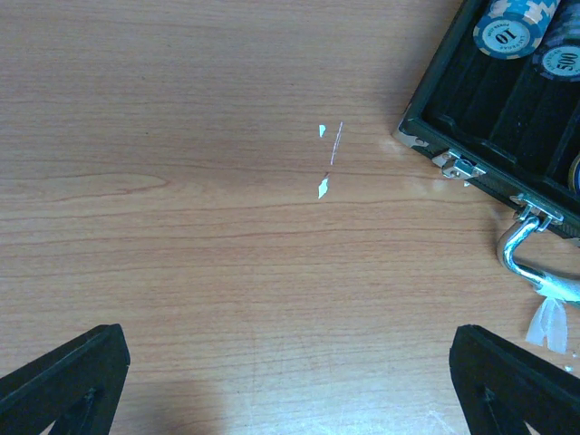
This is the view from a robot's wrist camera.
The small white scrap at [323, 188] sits 5.9 in from the gripper's fingertips.
